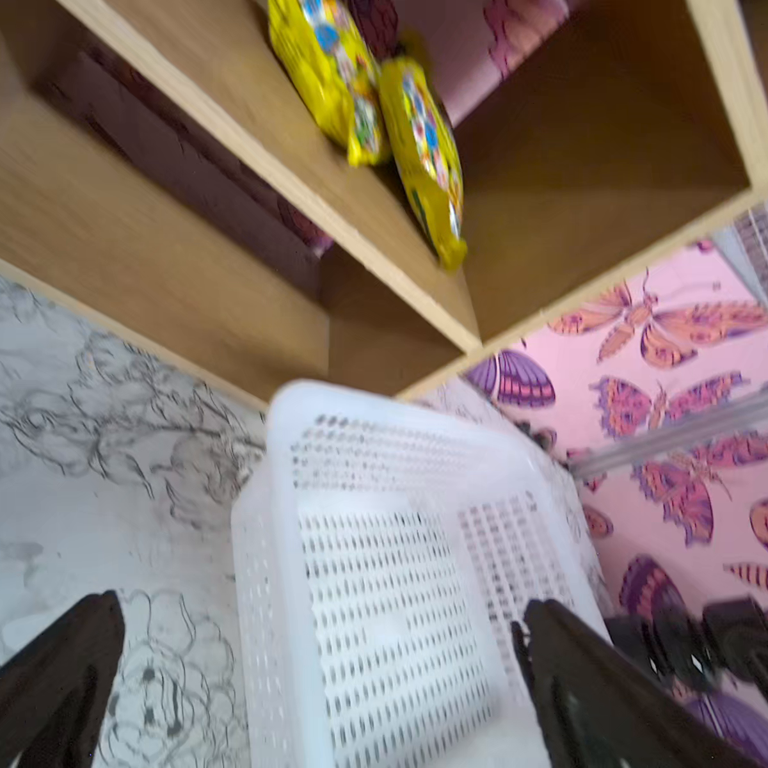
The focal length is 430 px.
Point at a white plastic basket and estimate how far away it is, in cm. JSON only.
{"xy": [401, 529], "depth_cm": 40.5}
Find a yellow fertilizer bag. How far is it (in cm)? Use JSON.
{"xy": [418, 129], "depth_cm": 24.1}
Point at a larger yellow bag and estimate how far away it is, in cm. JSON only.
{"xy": [324, 54], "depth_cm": 23.4}
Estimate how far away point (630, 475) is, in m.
0.823
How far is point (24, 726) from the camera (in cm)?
6.2
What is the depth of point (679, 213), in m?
0.219
